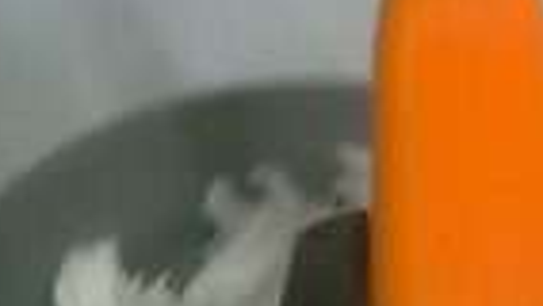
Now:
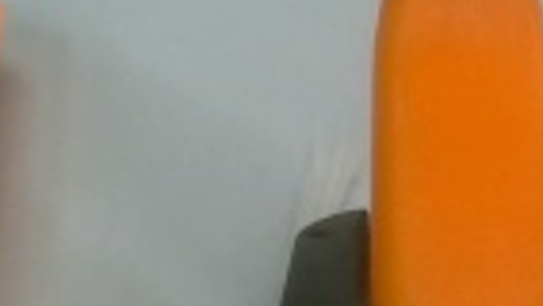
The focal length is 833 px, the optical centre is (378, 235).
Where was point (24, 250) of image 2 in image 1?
out of view
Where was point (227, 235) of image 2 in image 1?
out of view
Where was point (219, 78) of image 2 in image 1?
out of view
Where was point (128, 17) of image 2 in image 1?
out of view
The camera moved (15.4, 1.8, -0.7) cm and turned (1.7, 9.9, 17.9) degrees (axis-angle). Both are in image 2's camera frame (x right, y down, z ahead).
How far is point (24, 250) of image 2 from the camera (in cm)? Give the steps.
In image 1: out of view, so can't triangulate
Depth ≈ 20.3 cm
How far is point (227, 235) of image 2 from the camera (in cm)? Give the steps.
In image 1: out of view, so can't triangulate
Depth ≈ 20.2 cm
